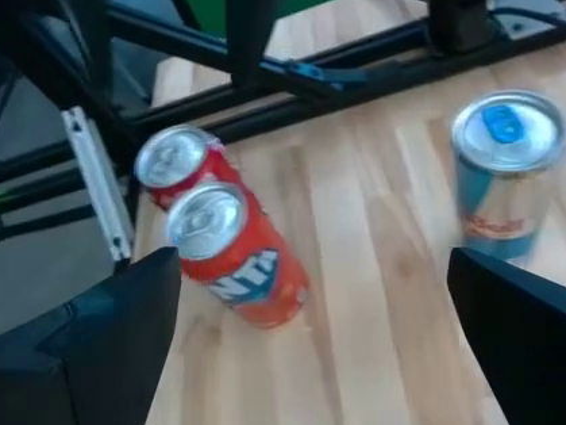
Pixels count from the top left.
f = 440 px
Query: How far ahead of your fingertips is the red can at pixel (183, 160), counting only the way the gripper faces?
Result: Estimated 19.7 centimeters.
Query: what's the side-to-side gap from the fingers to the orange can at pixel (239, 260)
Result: 3.7 centimeters to the left, more or less.
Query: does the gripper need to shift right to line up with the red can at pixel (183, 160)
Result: Nope.
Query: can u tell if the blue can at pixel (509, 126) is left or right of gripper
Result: right
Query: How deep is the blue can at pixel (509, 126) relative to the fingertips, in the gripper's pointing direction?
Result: 12.1 centimeters ahead.
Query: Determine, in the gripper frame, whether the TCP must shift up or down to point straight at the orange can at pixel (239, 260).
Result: Shift down.
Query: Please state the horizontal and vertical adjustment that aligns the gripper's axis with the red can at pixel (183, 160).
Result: It's 8.1 centimeters to the left and 2.8 centimeters down.
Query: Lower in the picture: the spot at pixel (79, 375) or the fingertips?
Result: The spot at pixel (79, 375) is lower in the picture.
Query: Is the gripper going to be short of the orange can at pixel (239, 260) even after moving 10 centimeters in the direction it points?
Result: Yep.
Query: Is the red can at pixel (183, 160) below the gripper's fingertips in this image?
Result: Nope.
